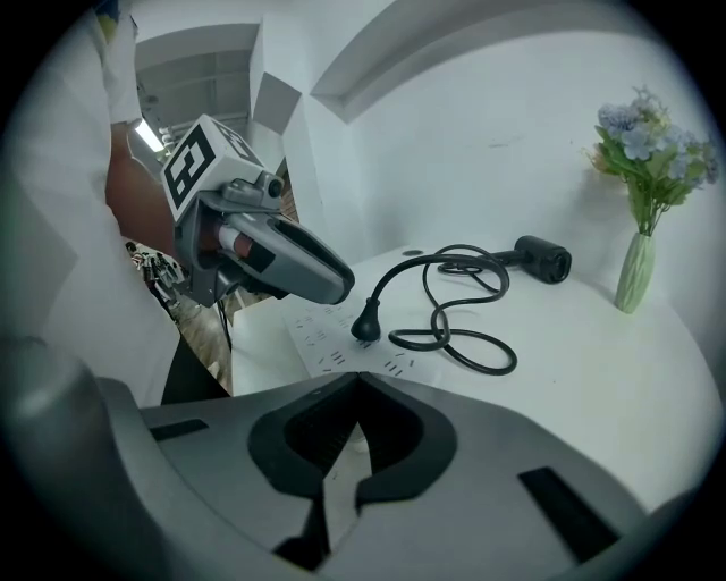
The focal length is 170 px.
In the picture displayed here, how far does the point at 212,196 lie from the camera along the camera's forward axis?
0.309 ft

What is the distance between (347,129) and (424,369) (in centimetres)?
97.8

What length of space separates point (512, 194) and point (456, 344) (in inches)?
16.57

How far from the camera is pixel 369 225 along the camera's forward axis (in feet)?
2.668

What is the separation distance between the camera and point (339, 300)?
0.453ft

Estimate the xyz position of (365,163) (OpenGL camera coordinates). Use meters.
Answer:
(0.012, 0.553, -0.668)

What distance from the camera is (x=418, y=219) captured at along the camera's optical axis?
0.580 meters

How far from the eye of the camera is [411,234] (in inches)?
24.89

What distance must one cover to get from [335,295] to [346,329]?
87 millimetres

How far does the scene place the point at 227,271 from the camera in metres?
0.139

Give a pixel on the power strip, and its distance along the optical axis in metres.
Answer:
[319, 336], 0.202 metres

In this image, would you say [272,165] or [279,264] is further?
[272,165]

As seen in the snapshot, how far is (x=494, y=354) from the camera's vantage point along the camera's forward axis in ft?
0.494

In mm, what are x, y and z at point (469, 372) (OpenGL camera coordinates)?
(104, -84, -143)

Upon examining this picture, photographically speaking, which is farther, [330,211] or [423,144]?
[330,211]

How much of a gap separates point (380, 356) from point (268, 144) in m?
2.268

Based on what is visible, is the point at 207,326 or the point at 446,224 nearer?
the point at 446,224

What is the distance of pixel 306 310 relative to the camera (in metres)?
0.269
